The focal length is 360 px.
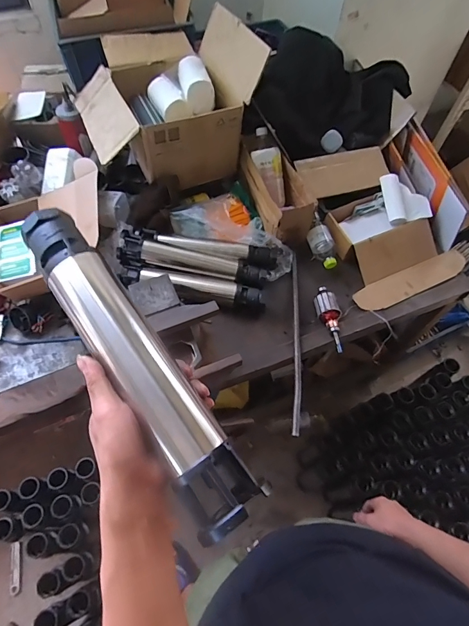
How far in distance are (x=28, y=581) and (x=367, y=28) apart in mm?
2249

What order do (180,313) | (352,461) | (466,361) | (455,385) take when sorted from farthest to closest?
(466,361) > (455,385) > (352,461) > (180,313)

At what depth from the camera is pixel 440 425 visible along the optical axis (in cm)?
118.1

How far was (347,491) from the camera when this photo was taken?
1.125 metres

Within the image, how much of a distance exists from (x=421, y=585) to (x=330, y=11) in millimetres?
1516

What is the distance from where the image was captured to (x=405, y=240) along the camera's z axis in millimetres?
999

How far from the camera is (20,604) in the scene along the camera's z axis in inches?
46.11

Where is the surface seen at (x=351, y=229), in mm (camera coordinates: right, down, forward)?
(319, -227, 988)

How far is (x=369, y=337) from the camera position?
56.32 inches

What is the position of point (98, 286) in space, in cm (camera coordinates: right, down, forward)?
(-13.8, -2.7, 36.7)

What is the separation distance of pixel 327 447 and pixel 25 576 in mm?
1092

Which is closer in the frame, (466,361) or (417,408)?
(417,408)

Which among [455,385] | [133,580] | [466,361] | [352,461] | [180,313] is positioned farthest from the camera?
[466,361]

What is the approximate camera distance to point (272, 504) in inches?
52.55

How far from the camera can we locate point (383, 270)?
98.8 cm

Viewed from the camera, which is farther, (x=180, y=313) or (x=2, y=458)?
(x=2, y=458)

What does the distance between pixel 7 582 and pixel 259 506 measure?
87.3cm

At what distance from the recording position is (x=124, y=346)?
0.347m

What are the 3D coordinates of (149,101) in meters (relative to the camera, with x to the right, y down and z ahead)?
(-0.245, -0.607, 1.039)

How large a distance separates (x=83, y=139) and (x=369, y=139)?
0.840 m

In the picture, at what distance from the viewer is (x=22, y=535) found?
38.52 inches

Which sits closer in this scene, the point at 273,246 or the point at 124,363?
the point at 124,363

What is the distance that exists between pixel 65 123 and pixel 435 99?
1757 millimetres
